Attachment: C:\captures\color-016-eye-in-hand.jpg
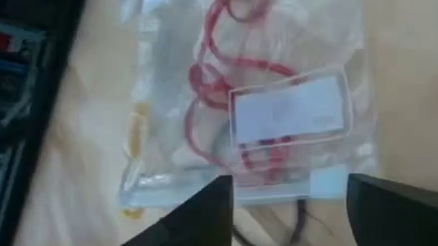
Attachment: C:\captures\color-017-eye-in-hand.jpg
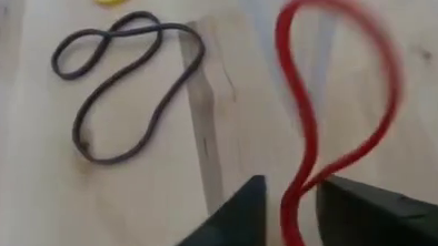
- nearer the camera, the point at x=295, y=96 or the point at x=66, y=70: the point at x=295, y=96
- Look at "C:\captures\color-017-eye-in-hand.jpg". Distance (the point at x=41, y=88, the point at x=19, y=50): 36 millimeters
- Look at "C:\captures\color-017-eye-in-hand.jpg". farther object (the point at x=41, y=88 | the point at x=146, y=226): the point at x=41, y=88
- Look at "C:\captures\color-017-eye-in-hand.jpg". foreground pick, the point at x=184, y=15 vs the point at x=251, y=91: the point at x=251, y=91
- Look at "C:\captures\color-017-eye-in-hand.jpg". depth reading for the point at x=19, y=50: 210 millimeters
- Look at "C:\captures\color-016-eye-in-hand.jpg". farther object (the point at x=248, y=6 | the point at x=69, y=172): the point at x=69, y=172
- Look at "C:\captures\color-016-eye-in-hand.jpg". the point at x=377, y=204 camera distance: 81 millimeters
